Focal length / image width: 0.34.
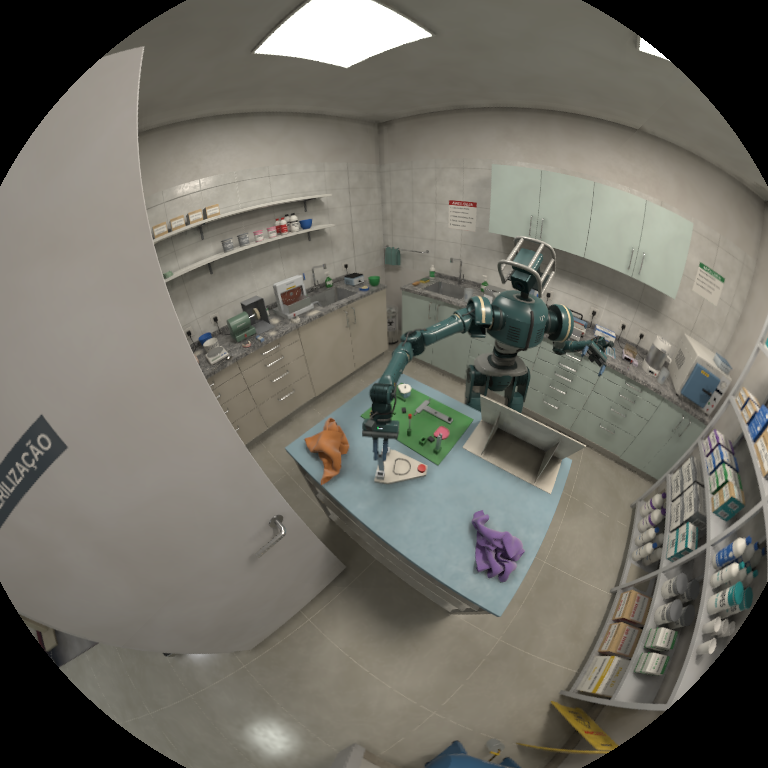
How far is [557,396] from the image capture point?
186.0 centimetres

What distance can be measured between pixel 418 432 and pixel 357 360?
169.4cm

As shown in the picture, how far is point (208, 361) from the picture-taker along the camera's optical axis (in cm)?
158.7

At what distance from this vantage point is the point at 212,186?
4.128ft

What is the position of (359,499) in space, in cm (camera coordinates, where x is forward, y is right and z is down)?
(86.3, -8.7, 41.1)

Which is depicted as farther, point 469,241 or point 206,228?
point 469,241

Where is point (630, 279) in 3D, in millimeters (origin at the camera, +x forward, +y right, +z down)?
(1312, 2005, -850)

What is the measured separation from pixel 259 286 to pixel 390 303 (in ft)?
6.016

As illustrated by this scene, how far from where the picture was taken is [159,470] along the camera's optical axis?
0.325m

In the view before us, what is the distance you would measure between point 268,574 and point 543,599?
159.7 cm

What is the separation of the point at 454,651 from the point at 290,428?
2165mm

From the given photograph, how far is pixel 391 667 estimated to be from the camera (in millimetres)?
819

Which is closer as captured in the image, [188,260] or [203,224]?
[203,224]

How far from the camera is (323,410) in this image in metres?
2.416

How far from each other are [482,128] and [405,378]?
2358 mm

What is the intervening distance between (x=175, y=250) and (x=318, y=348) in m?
1.481

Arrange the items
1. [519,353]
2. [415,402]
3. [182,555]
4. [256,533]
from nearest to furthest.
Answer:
1. [182,555]
2. [256,533]
3. [415,402]
4. [519,353]

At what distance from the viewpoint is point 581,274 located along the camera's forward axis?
1.628 metres

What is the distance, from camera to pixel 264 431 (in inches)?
84.97

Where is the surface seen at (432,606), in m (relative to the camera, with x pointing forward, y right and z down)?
(1.115, 0.284, 1.304)

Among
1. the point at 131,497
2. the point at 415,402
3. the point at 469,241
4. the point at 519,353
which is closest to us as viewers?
the point at 131,497

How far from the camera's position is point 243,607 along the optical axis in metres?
0.648

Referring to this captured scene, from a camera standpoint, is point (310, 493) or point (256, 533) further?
point (310, 493)
